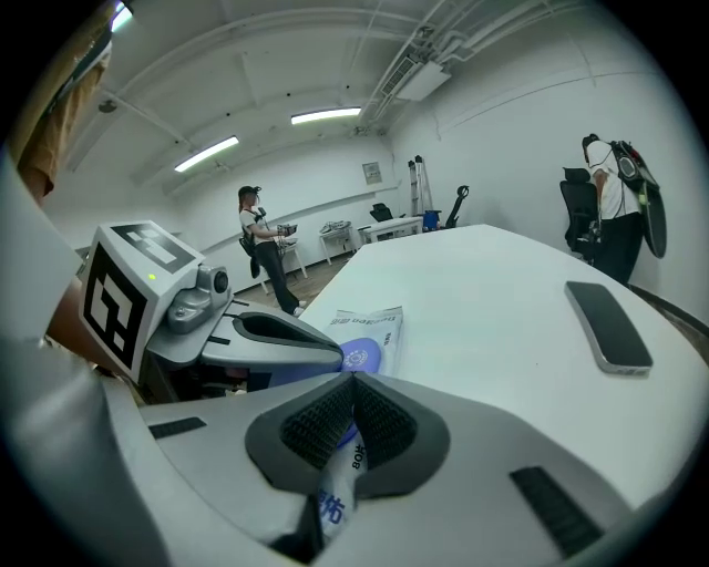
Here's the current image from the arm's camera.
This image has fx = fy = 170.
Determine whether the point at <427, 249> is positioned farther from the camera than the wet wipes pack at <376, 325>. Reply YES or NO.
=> YES
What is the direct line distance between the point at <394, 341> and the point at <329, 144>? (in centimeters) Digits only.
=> 477.9
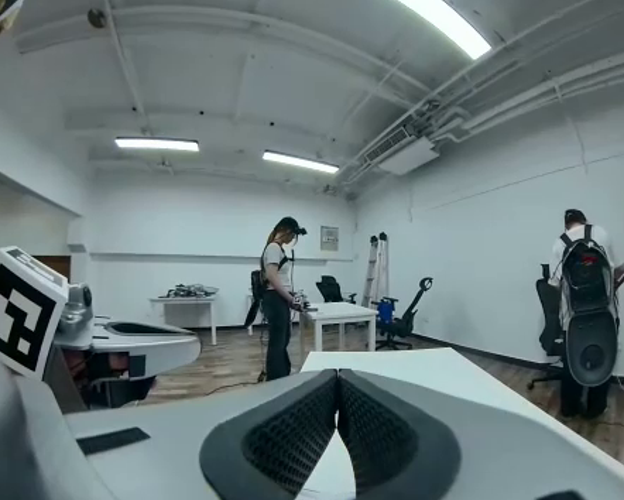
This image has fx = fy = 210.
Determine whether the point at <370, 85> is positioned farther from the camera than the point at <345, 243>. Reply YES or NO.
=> NO
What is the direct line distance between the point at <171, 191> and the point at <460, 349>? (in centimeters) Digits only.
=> 553.2
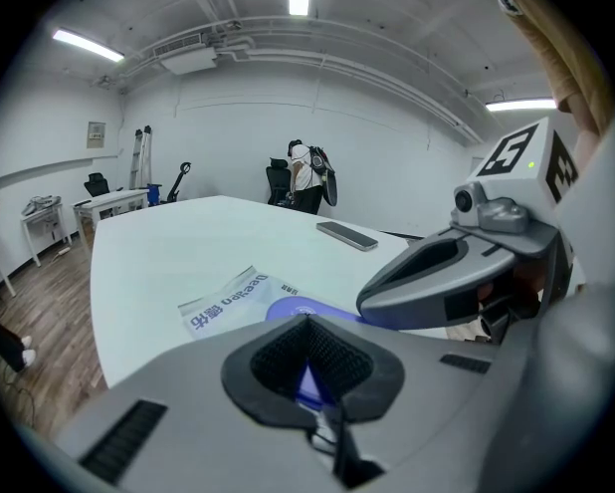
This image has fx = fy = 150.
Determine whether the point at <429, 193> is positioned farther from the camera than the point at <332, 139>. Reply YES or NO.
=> YES
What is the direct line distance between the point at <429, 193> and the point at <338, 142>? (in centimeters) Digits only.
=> 242.4
